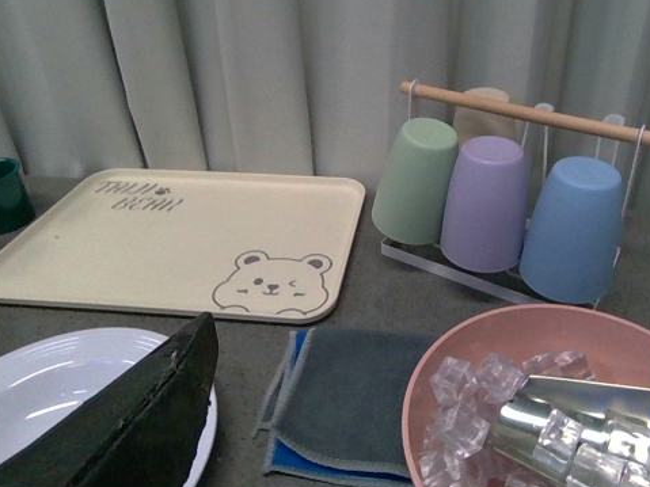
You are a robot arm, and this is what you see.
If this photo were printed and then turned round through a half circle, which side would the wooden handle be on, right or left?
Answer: left
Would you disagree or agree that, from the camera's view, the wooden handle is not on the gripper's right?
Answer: disagree
